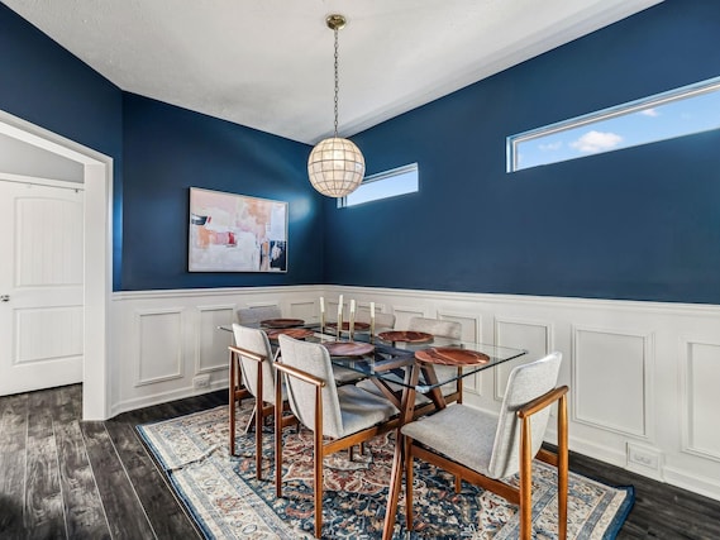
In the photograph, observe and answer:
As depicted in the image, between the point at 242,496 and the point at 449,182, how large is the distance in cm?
286

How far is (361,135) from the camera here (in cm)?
423

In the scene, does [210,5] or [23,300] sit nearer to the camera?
[210,5]

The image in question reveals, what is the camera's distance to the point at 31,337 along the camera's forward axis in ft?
11.7

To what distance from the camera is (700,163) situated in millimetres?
2063

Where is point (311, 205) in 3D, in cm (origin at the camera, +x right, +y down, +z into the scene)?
(-63, -83, 465)

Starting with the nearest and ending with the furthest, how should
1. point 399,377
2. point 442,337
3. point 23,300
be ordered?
point 399,377, point 442,337, point 23,300

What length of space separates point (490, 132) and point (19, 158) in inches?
177

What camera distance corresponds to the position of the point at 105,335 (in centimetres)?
301

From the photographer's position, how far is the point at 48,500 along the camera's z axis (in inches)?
75.8

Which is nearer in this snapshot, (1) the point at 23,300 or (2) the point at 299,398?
(2) the point at 299,398

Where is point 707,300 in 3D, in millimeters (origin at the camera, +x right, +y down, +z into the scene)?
(1944, 170, 2046)

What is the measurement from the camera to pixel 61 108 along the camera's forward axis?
2528mm

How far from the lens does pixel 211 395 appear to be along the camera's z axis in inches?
141

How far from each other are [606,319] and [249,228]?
3.37 metres

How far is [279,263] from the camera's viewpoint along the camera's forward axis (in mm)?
4301

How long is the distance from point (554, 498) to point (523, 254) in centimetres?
162

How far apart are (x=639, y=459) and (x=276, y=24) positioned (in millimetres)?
3598

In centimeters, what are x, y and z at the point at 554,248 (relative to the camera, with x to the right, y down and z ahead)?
(143, -16, 266)

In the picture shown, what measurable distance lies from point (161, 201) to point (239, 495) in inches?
106

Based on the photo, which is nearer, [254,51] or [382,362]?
[382,362]

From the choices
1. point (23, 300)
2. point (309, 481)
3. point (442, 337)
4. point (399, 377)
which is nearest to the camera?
point (399, 377)

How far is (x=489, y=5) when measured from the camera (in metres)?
2.22
